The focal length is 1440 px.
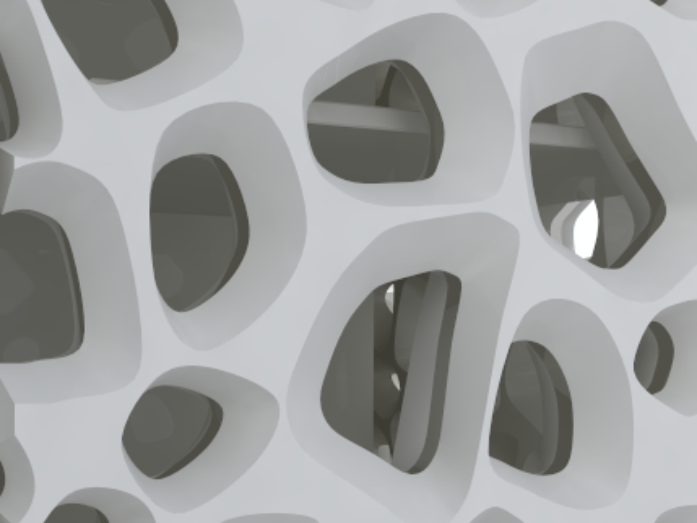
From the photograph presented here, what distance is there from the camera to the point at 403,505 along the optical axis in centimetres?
111

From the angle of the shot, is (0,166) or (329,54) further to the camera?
(329,54)

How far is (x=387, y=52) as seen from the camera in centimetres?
115

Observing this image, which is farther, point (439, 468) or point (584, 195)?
point (584, 195)

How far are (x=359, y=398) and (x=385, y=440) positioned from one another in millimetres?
345

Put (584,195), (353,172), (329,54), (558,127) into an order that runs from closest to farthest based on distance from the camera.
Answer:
(329,54), (558,127), (353,172), (584,195)

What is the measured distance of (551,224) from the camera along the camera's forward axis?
226 cm

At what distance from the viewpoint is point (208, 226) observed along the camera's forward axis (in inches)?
80.8

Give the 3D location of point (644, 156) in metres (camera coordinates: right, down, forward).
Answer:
(0.26, -0.09, 1.29)

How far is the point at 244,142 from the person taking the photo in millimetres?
1070

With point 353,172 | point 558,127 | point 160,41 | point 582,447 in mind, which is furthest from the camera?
point 160,41

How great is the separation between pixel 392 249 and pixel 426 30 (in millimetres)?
174

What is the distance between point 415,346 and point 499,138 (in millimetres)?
196

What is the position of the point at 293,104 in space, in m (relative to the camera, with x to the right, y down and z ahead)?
(-0.04, -0.11, 1.06)

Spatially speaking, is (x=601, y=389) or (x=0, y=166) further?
(x=601, y=389)

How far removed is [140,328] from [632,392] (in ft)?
1.47

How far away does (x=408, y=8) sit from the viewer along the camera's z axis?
1117 millimetres

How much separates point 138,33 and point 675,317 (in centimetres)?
100

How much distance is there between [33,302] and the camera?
6.28 feet

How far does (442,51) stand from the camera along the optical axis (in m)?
1.16

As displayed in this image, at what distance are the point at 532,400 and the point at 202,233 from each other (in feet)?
1.77

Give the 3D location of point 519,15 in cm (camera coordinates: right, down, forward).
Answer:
(13, -19, 117)

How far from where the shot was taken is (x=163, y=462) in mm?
1997
